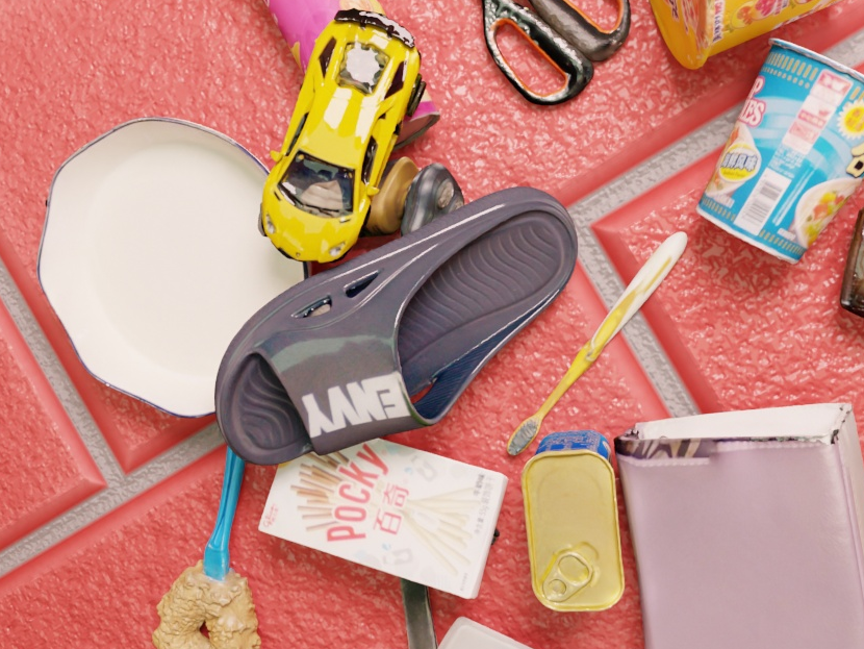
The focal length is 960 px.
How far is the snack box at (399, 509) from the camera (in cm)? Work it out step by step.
Opposite edges: (275, 473), (495, 536)
Actual size parallel to the image plane ≈ 15.6 cm
Size in the image = √((495 − 275)² + (536 − 473)²) = 229 px
Depth = focal length × actual size ÷ size in the image = 960 × 15.6 ÷ 229 = 65.4 cm
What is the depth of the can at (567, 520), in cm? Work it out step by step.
Opposite edges: (565, 431), (581, 611)
Actual size parallel to the image plane ≈ 11.8 cm
Size in the image = √((581 − 565)² + (611 − 431)²) = 181 px
Depth = focal length × actual size ÷ size in the image = 960 × 11.8 ÷ 181 = 62.6 cm
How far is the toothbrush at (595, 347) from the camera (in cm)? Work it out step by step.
Opposite edges: (684, 232), (509, 454)
Actual size parallel to the image plane ≈ 19.1 cm
Size in the image = √((684 − 509)² + (454 − 232)²) = 283 px
Depth = focal length × actual size ÷ size in the image = 960 × 19.1 ÷ 283 = 64.8 cm
